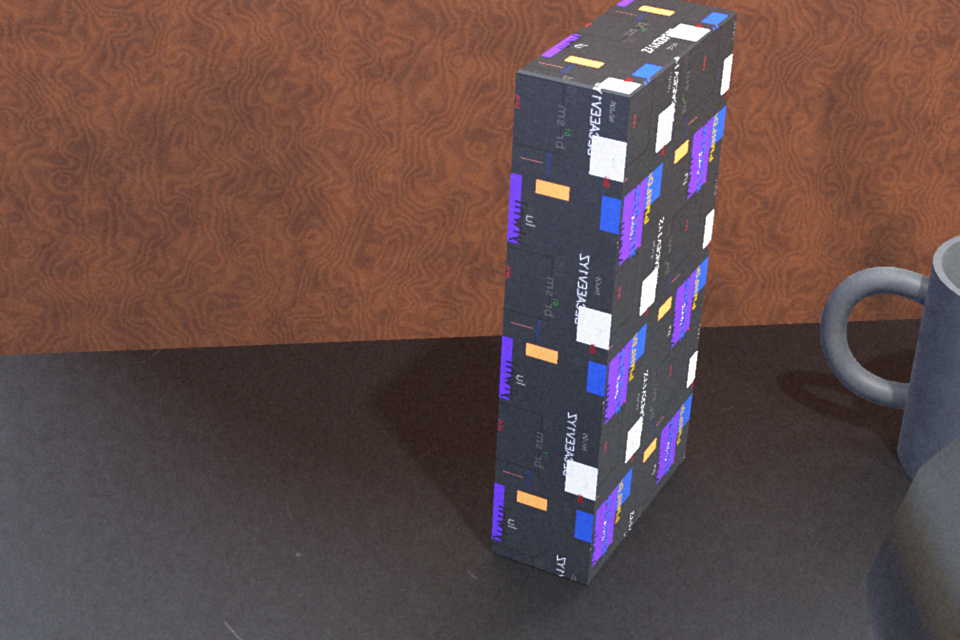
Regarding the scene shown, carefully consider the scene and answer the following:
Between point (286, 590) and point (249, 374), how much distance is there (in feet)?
0.460

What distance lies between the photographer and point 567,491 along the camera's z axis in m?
0.549

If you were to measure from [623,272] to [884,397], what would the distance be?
0.570 ft

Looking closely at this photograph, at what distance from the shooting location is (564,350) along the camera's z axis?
0.525m

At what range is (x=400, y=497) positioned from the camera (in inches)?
23.75

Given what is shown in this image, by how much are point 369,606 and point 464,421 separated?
0.118 m

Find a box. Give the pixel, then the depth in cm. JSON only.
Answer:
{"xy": [605, 276], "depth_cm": 50.7}

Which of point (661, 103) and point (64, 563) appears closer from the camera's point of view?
point (661, 103)

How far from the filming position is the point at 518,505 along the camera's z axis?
56.1 cm

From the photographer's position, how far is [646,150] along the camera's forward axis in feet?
1.646

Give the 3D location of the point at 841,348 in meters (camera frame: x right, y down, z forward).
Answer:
(0.137, 0.011, 0.638)

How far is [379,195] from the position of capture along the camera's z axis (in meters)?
0.775

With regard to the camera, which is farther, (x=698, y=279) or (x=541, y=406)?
(x=698, y=279)

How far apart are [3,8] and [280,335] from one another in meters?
0.199

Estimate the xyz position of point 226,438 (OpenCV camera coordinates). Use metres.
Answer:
(-0.096, 0.045, 0.632)

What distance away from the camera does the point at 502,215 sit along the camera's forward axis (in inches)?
31.09

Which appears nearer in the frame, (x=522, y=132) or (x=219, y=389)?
(x=522, y=132)

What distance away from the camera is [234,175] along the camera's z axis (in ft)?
2.493
